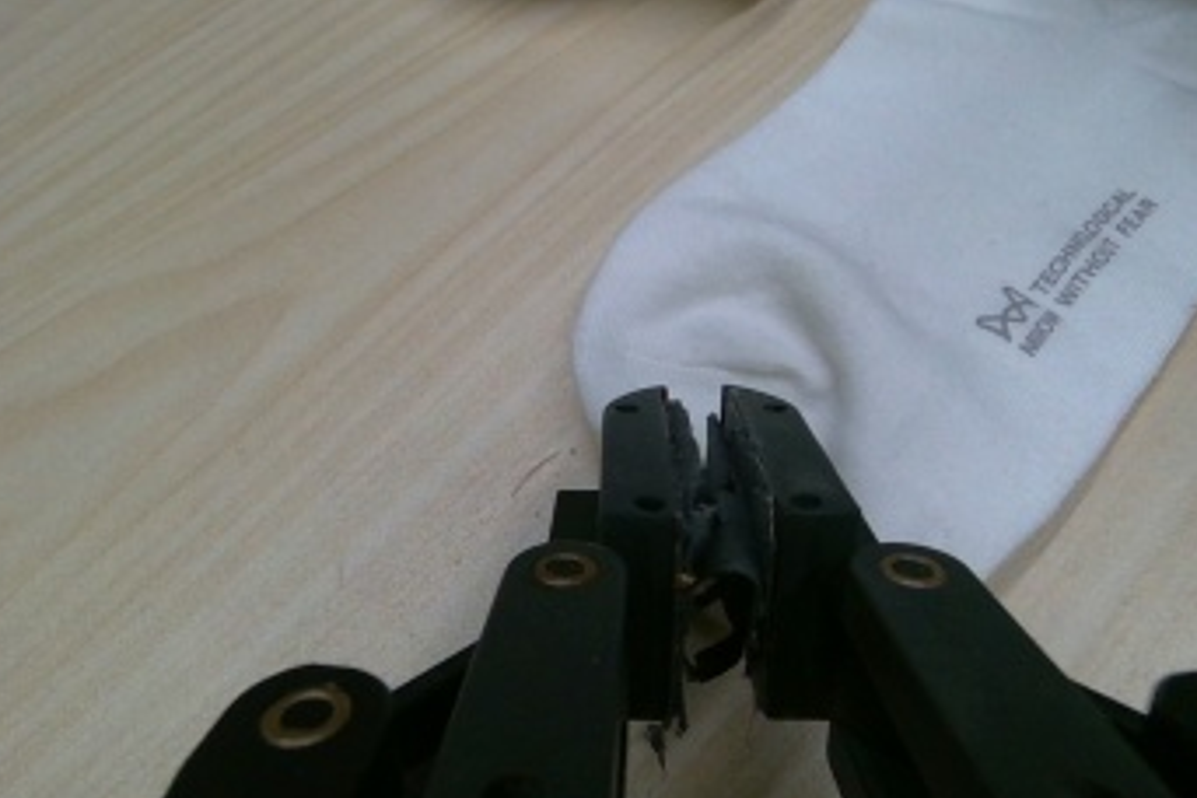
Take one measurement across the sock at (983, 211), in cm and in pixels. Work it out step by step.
Actual size ≈ 8.3 cm
Edges: (819, 75), (1160, 359)
Size in pixels = √((1160 - 819)² + (359 - 75)²) = 444 px
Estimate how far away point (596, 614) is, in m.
0.064
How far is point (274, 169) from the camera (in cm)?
15.3
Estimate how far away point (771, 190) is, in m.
0.129
